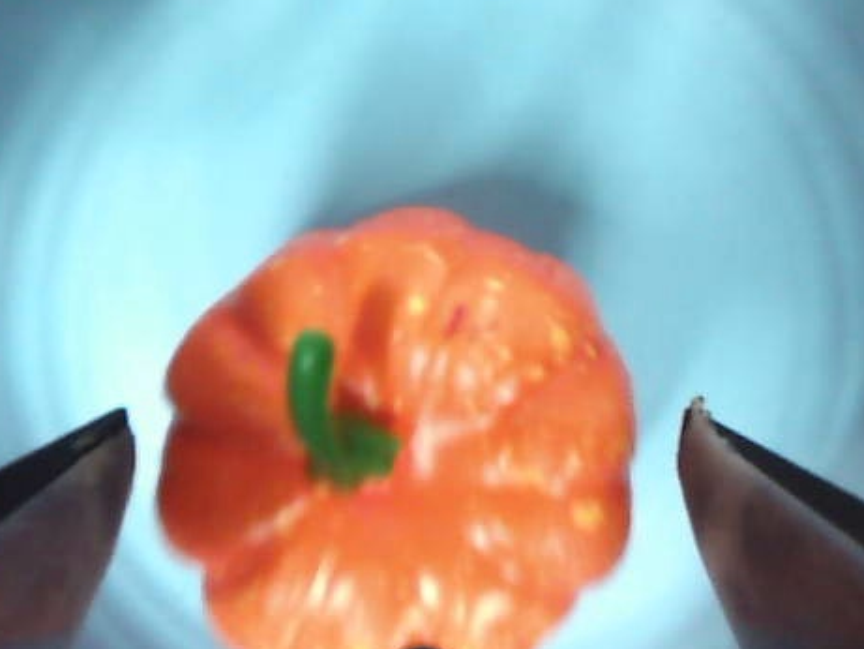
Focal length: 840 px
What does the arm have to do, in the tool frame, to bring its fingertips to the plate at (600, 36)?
right: 3.8 centimeters, up: 5.5 centimeters and forward: 5.6 centimeters
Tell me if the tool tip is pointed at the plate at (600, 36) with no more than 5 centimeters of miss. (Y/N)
N
